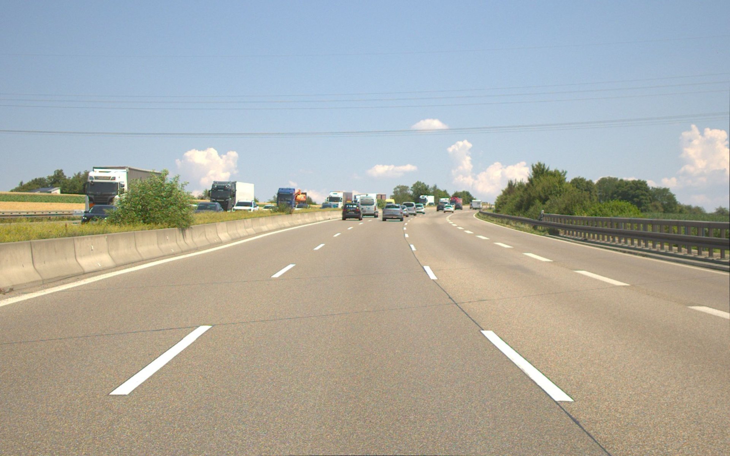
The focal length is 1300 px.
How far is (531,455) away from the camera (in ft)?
26.5

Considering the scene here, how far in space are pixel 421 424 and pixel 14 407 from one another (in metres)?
3.12

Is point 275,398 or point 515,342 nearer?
point 275,398

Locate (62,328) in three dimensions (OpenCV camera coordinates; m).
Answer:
(-3.71, 1.29, 16.09)

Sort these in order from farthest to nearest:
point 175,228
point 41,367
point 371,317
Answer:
point 175,228 > point 371,317 > point 41,367

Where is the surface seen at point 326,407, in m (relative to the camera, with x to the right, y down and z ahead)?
(-0.28, 1.40, 9.96)

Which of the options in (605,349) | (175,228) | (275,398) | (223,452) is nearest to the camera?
(223,452)

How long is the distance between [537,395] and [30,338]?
655cm

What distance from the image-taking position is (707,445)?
8540 millimetres

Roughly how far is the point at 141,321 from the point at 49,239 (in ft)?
30.5

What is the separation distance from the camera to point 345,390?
1080cm

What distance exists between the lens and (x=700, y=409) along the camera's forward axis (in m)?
10.1

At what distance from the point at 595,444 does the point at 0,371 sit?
5.87 meters

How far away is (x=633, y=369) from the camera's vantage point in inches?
494

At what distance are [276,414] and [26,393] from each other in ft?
7.72

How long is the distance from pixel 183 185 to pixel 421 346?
98.8 feet

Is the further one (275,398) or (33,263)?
(33,263)

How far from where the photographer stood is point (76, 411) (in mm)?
9763

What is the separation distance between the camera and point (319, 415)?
374 inches

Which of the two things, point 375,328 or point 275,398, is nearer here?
point 275,398

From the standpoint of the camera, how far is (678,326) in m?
17.3

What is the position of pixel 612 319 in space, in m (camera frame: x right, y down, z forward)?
(3.51, 1.34, 18.27)

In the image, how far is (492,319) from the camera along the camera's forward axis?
18252 mm
